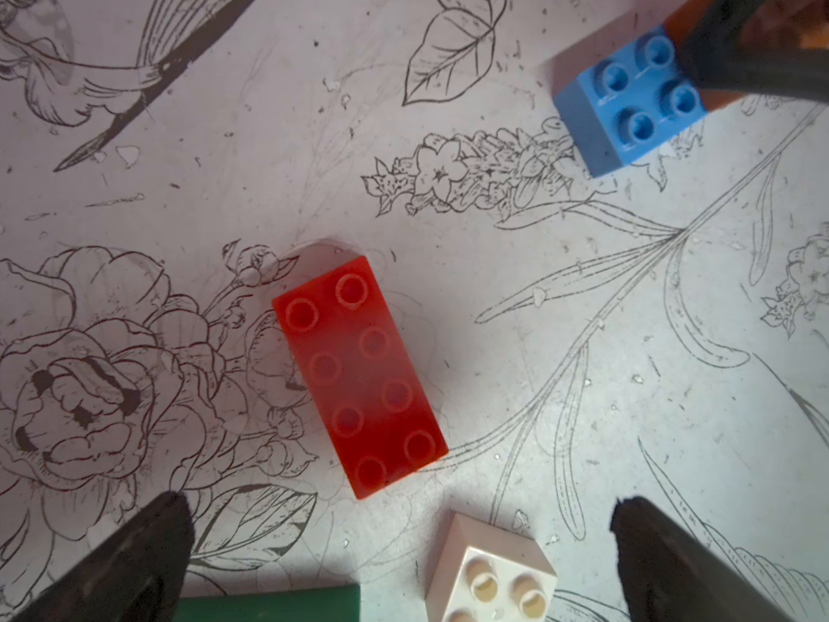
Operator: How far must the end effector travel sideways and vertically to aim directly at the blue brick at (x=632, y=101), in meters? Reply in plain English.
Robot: Move the gripper 0.072 meters right and 0.071 meters up.
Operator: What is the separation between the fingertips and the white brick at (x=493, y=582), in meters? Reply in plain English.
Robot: That's about 0.064 meters.
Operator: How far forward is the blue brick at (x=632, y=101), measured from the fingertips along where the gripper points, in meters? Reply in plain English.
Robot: Estimated 0.084 meters.
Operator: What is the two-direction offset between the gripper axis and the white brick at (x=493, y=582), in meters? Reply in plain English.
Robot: To line the gripper up with the white brick at (x=493, y=582) in its own frame, it should move 0.027 meters right and 0.055 meters down.
